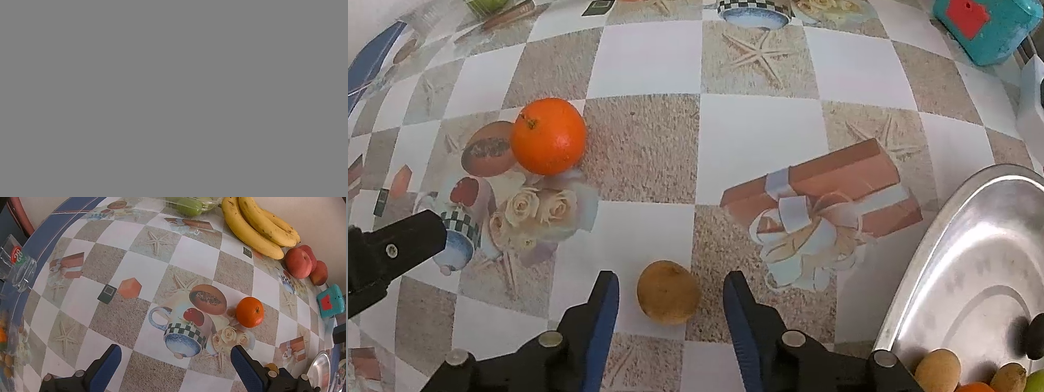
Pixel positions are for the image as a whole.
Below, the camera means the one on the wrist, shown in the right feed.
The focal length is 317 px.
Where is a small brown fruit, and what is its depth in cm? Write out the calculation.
Position in the image: (668, 293)
Endpoints: (637, 282), (698, 303)
Size in the image = √((698 - 637)² + (303 - 282)²) = 65 px
Actual size ≈ 2.6 cm
Depth = focal length · actual size / size in the image = 317 · 2.6 / 65 = 12.7 cm
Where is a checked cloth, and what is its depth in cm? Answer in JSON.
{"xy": [648, 65], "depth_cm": 17.7}
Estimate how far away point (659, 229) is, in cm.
14.5
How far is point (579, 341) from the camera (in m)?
0.08
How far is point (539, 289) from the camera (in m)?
0.14
